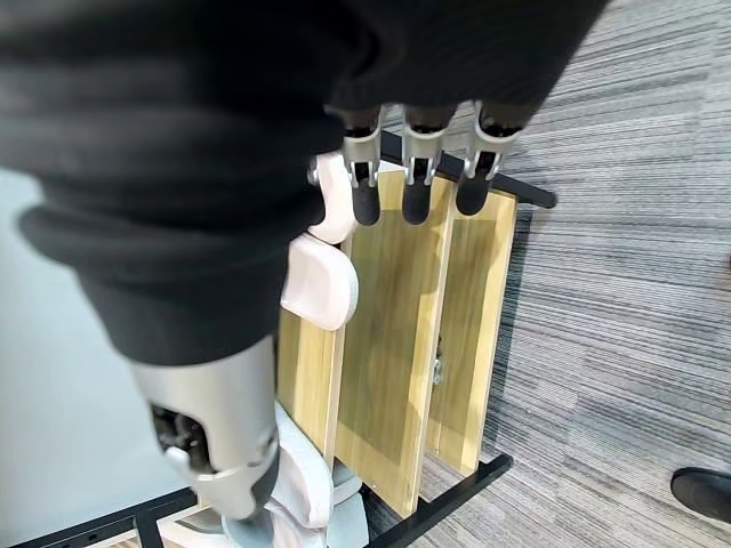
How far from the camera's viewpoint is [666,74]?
1.707 ft

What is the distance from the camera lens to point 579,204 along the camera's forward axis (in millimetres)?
614

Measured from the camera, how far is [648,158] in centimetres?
54.3

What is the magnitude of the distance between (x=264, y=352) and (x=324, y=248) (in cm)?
32.9

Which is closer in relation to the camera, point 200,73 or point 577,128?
point 200,73

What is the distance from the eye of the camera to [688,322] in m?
0.51

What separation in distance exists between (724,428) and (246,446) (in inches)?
27.47

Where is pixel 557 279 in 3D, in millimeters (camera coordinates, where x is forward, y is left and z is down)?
(645, -375, -16)

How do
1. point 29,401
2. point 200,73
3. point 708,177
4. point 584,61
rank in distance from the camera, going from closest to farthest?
point 200,73
point 29,401
point 708,177
point 584,61

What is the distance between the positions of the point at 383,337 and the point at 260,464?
511 mm

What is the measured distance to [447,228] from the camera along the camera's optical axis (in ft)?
1.65

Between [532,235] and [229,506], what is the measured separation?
0.72m

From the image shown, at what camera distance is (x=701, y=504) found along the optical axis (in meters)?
0.48

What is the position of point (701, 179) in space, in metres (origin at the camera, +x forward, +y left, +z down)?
(0.497, -0.493, -0.151)

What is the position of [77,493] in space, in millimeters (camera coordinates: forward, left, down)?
(459, 349, 265)

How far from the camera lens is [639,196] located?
1.816 ft

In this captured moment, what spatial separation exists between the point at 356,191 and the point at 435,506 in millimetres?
575

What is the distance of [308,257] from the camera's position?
414 millimetres

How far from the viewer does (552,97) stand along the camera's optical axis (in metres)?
0.64

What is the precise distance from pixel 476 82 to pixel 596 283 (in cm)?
66.4

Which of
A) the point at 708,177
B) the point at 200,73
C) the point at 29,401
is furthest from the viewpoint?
the point at 708,177

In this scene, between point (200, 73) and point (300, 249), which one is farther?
point (300, 249)

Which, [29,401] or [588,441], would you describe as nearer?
[29,401]
